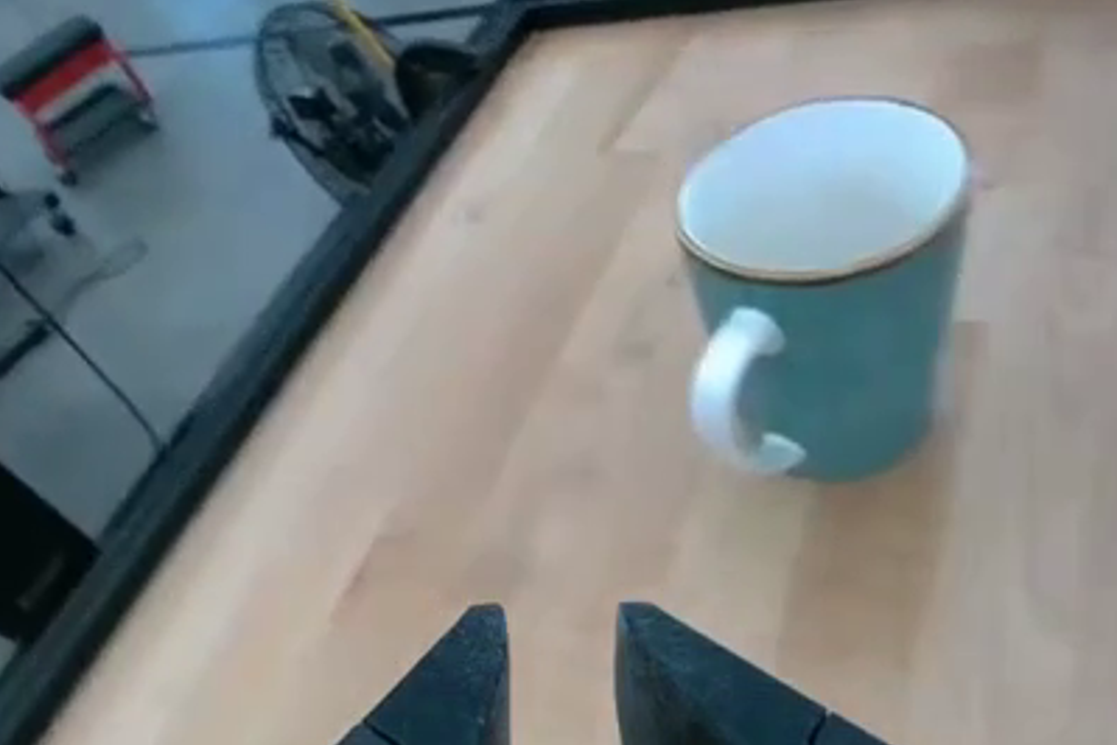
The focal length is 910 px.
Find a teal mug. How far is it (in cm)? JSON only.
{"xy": [818, 225], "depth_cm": 28.7}
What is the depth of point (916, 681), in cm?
30.6
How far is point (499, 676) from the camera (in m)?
0.09
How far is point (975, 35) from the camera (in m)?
0.51
